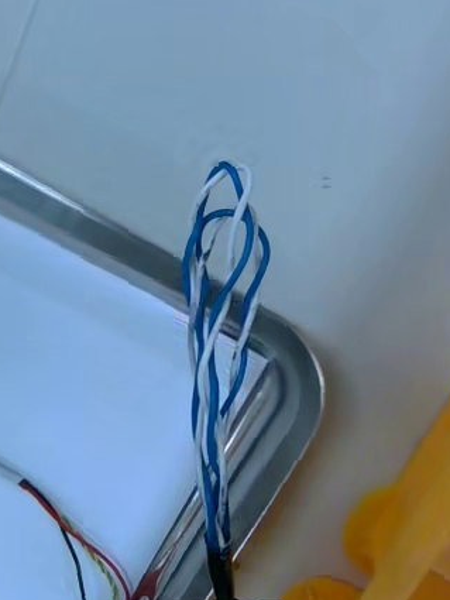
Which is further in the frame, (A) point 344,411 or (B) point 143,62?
(A) point 344,411

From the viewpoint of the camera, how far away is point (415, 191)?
0.792 ft

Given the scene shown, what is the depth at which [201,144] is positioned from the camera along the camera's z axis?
243 millimetres

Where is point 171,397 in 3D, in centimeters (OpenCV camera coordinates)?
(-2.5, 4.6, 25.8)

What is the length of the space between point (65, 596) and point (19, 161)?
8.42 inches

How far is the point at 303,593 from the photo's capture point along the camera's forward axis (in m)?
0.267

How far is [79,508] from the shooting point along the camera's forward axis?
26.7cm

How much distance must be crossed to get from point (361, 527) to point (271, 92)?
0.663ft

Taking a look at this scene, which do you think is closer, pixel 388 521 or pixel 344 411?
pixel 388 521

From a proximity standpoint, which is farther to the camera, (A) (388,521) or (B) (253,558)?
(B) (253,558)

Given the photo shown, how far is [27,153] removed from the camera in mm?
245

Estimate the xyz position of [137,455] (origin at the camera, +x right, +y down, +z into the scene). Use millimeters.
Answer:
(-42, 74, 262)

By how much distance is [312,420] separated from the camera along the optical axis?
0.230 metres

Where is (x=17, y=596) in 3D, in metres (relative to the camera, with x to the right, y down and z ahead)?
(-0.108, 0.153, 0.276)

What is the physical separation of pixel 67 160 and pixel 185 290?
0.075 metres

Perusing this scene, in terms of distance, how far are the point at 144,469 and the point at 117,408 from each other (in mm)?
33

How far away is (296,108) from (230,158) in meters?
0.034

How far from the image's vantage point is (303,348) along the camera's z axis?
0.237 m

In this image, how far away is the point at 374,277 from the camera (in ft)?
0.817

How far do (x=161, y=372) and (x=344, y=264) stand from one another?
96 millimetres

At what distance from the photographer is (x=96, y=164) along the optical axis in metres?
0.245
